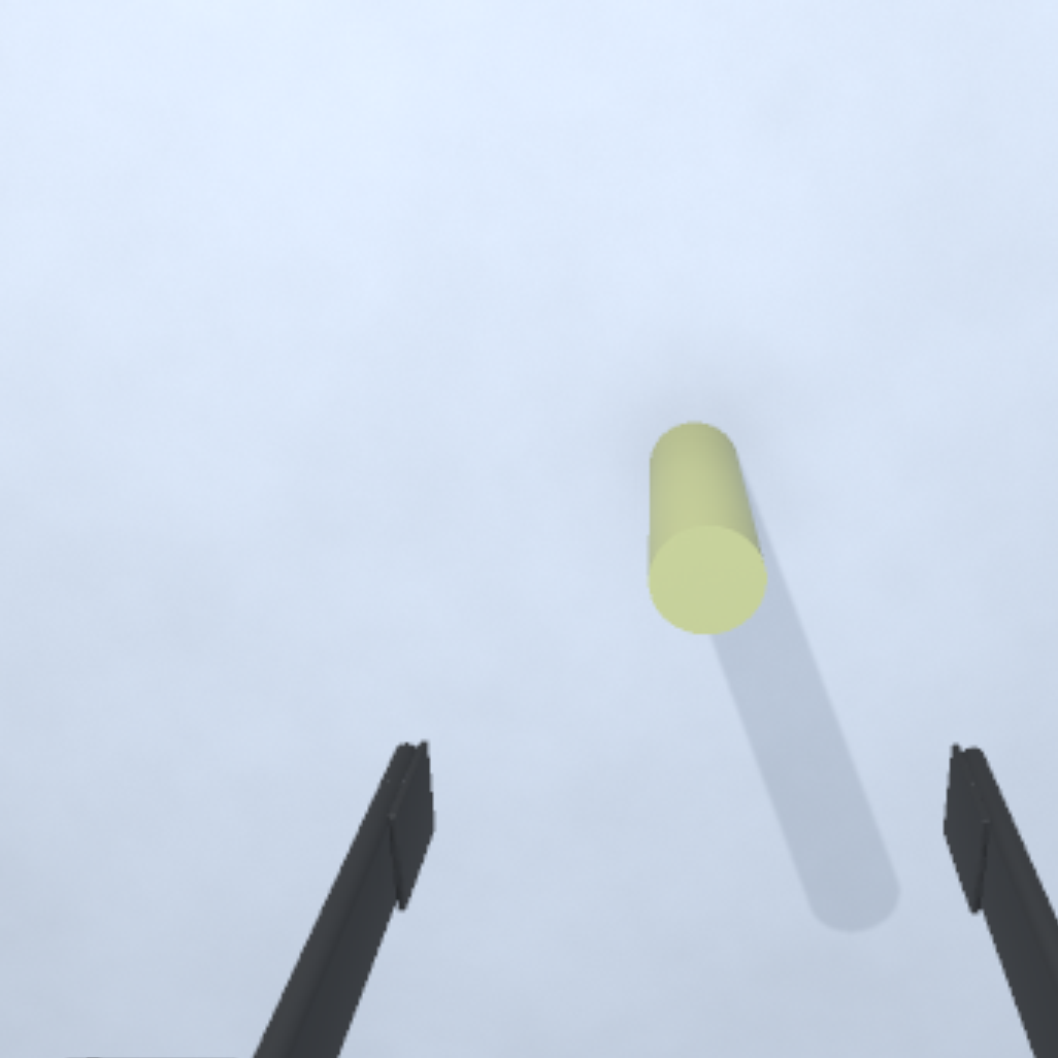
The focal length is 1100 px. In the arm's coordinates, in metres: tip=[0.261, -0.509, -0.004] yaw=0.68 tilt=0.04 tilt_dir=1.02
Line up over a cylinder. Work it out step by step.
Cylinder: pixel (703, 533)
Where the gripper would land: (678, 580)
Error right in the picture ≈ 0.005 m
Error up in the picture ≈ 0.009 m
Picture right, in the arm's axes = (cos(yaw), sin(yaw)) = (cos(0.68), sin(0.68)) = (0.778, 0.629)
Picture up, in the arm's axes = (-sin(yaw), cos(yaw)) = (-0.629, 0.778)
Move = error right * picture right + error up * picture up = 0.005 * (0.778, 0.629) + 0.009 * (-0.629, 0.778) = (-0.002, 0.010) m
Goal = tip + move = (0.261, -0.509) + (-0.002, 0.010) = (0.259, -0.499) m
Distance to move = sqrt((-0.002)^2 + 0.010^2) = 0.010 m
Lined up before the move (within 0.02 m)? 0.010 < 0.02, so yes
